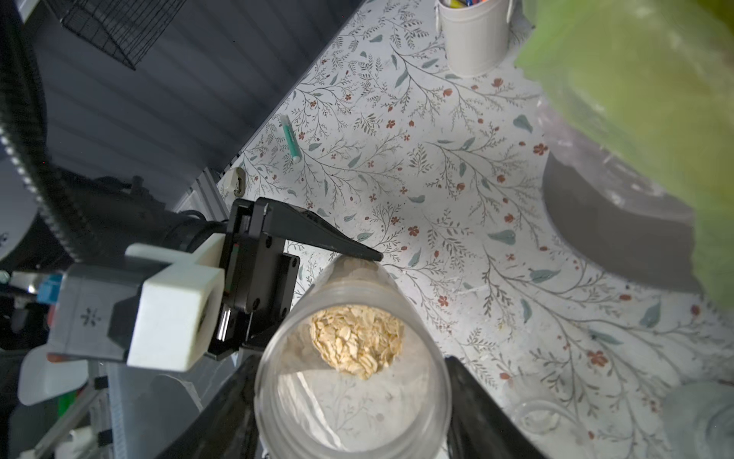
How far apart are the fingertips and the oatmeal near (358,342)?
Around 46 millimetres
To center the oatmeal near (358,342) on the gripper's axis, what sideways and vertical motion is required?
1 millimetre to the right and 28 millimetres down
